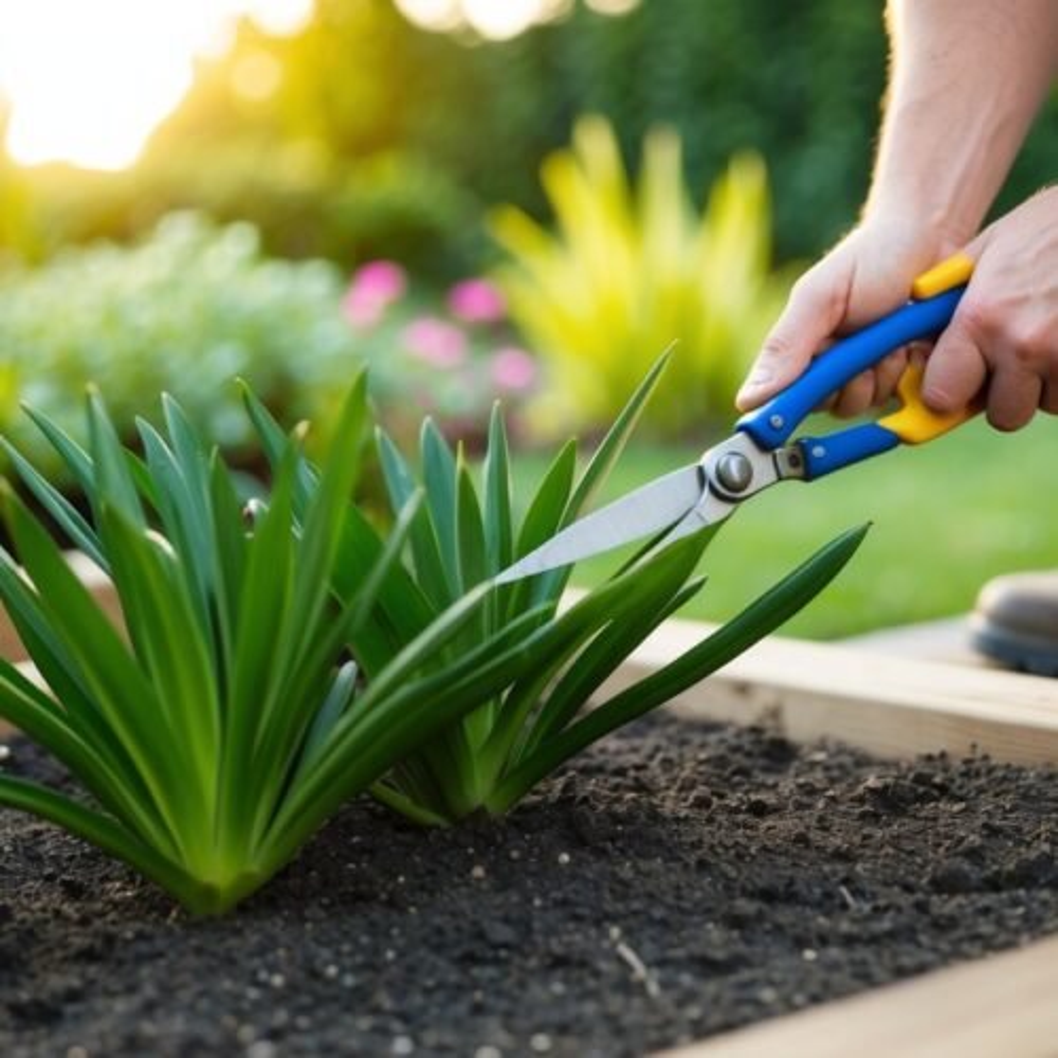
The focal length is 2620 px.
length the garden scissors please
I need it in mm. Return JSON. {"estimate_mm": 255}
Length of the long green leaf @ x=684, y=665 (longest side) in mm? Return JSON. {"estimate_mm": 200}
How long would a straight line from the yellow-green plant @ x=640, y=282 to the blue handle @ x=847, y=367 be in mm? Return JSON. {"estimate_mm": 3091}
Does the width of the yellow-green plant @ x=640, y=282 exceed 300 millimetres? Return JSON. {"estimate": true}
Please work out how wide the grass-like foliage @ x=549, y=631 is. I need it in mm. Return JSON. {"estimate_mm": 203}
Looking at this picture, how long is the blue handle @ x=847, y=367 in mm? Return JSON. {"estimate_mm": 121}
